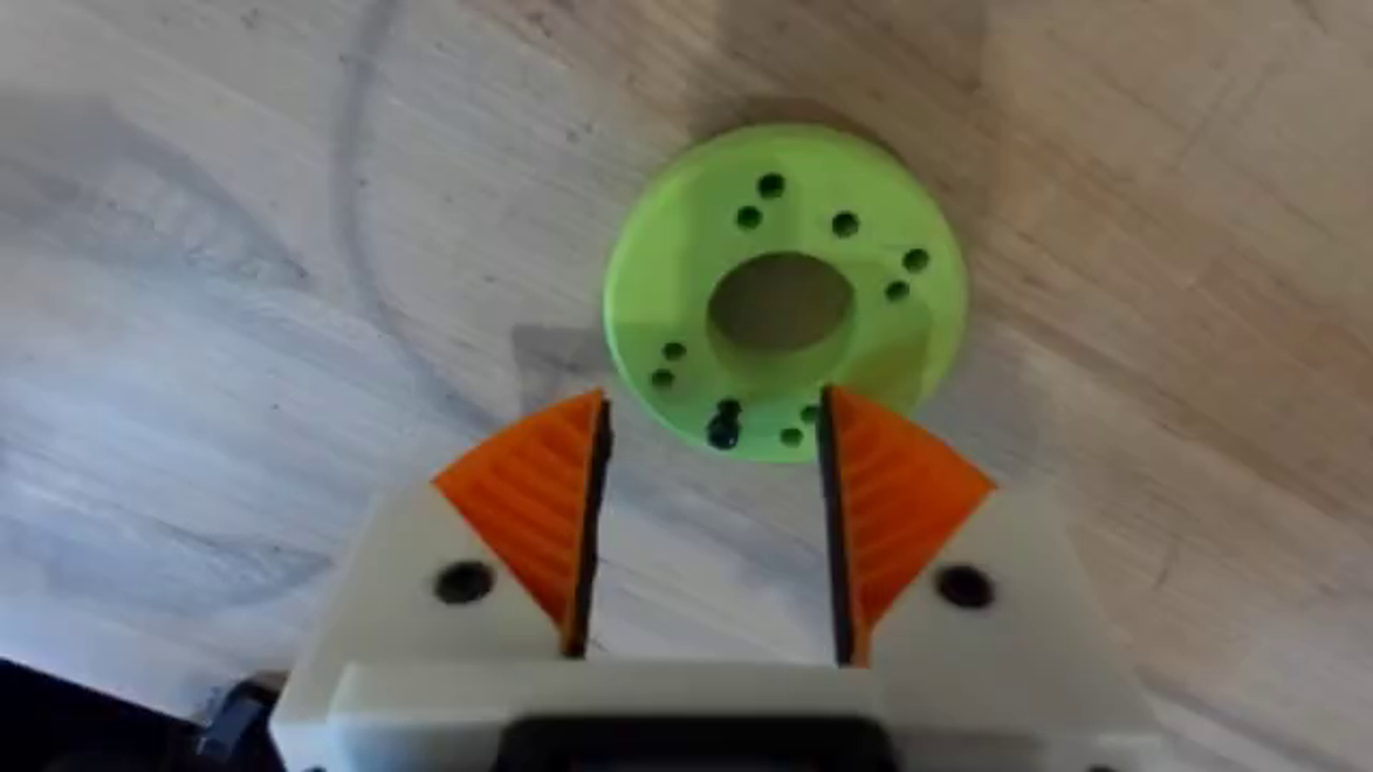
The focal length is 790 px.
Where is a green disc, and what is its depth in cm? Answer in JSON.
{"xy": [788, 277], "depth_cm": 20.2}
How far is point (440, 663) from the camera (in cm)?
11.7
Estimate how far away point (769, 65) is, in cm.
17.8
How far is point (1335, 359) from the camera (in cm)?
21.1
